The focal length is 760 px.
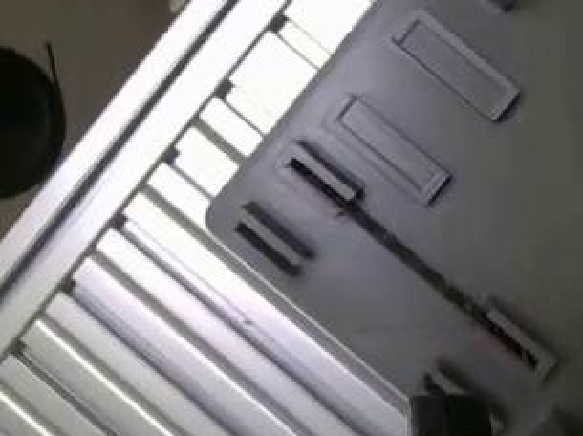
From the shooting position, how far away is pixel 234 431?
0.364 meters

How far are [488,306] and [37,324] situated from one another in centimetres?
21.3

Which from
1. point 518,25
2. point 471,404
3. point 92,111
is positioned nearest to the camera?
point 471,404

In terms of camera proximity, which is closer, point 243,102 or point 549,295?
point 549,295

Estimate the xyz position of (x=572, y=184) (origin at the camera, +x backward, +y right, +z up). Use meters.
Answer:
(-0.320, 0.123, 0.015)

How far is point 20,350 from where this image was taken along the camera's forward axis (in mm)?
386

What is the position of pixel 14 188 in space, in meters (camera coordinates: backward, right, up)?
(-1.225, -0.425, 0.047)

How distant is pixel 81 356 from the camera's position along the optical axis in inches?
14.75

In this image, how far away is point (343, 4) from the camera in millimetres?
339

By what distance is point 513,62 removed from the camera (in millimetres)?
320

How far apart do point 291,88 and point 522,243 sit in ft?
0.412

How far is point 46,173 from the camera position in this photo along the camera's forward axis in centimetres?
121.4

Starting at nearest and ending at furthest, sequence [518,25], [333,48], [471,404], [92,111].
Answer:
[471,404]
[518,25]
[333,48]
[92,111]

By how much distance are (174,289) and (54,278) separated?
0.190 feet

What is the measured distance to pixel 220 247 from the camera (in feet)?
1.175

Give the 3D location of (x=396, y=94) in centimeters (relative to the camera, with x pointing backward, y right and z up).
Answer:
(-32.9, 4.7, 5.4)

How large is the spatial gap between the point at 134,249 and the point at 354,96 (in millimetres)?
127

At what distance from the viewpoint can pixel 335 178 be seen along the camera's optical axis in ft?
1.038

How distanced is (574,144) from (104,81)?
38.92 inches

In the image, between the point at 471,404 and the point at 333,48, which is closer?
the point at 471,404

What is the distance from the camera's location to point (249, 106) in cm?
35.4

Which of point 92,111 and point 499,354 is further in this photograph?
point 92,111
